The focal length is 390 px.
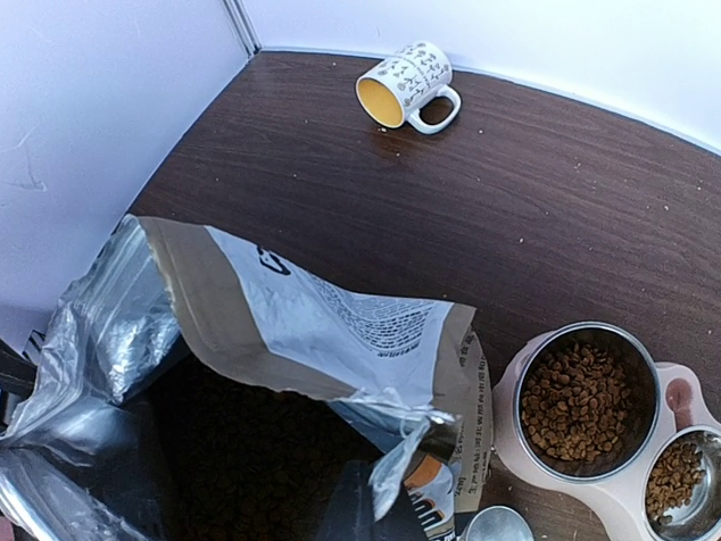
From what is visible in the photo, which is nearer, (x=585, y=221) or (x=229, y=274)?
(x=229, y=274)

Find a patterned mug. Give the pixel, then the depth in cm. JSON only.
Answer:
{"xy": [403, 84], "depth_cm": 45.9}

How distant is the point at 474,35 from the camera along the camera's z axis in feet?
1.699

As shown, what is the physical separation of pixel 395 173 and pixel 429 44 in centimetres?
19.9

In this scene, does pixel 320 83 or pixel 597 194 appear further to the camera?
pixel 320 83

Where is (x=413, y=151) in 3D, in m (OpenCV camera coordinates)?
(0.071, -0.160, 0.501)

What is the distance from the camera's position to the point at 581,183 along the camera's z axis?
0.433 m

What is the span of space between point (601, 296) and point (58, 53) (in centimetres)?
80.1

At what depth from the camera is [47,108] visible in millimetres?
413

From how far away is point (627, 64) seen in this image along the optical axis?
41.8 centimetres

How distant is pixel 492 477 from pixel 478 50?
1.974ft

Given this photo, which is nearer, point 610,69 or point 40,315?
point 610,69

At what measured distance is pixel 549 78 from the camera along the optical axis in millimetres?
514

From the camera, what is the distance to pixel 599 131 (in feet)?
1.526

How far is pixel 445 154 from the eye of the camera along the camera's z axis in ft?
1.611

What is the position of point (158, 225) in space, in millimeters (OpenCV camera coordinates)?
(-60, -13, 104)

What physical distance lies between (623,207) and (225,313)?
1.599 ft

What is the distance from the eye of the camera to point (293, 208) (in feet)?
1.625
